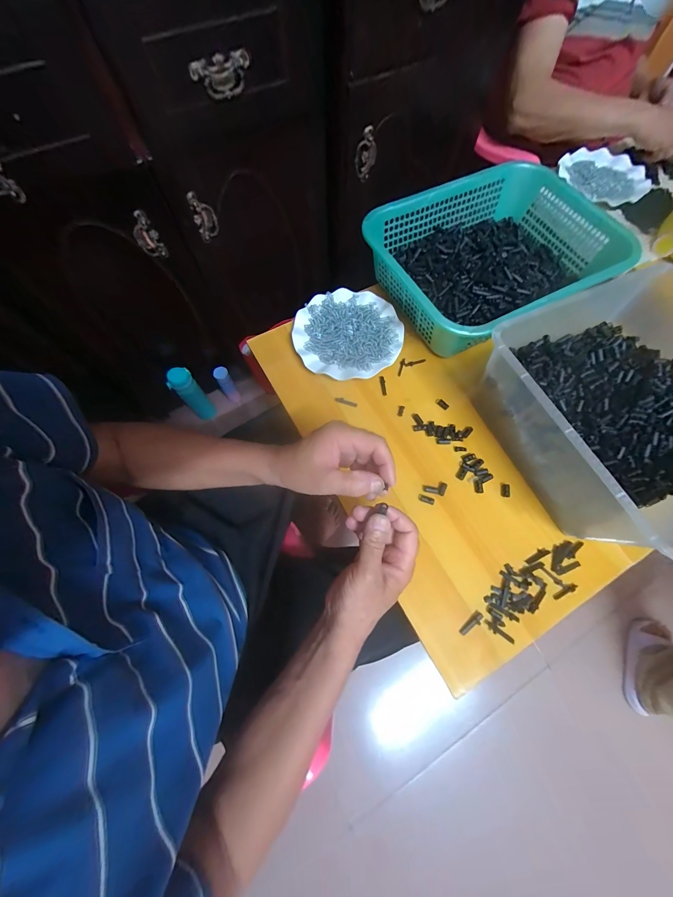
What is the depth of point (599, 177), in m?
0.67
